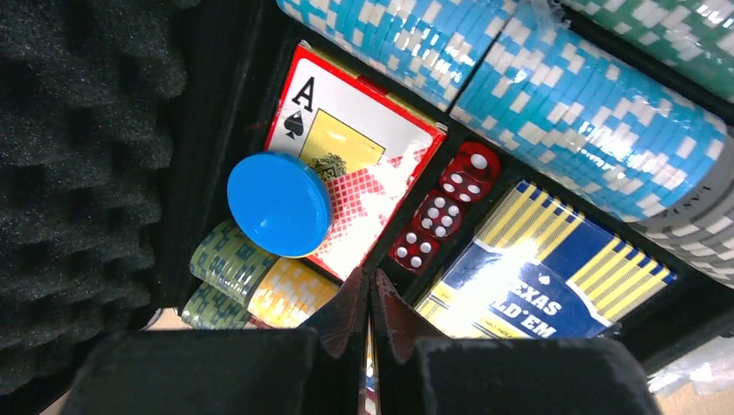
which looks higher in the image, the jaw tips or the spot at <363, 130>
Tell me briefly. The spot at <363, 130> is higher in the image.
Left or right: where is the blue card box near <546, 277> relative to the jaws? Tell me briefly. From what I can see, right.
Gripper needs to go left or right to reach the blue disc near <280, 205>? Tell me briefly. I'm going with left.
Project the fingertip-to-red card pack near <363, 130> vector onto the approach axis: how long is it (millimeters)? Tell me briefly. 41 millimeters.
